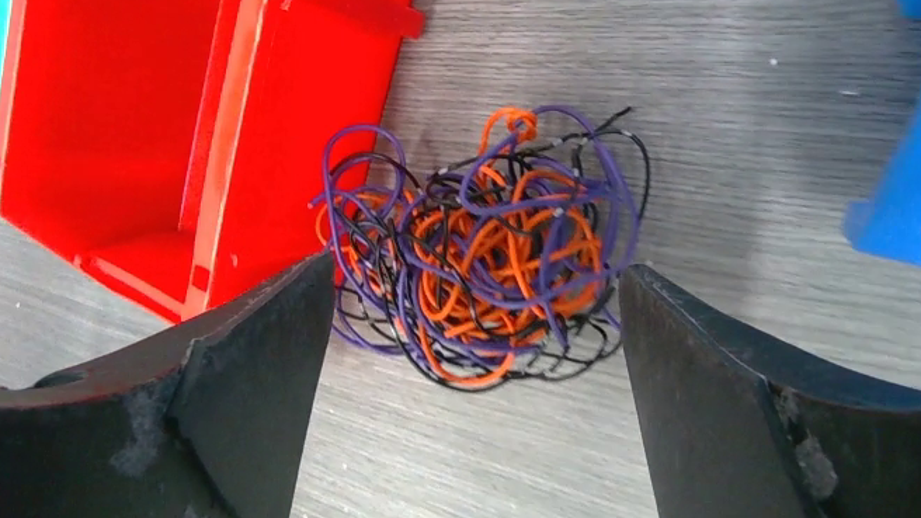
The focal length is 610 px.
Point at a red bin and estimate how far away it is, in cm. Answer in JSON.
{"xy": [219, 17], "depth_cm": 27.3}
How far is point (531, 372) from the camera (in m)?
0.214
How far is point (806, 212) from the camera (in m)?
0.174
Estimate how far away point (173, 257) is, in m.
0.261
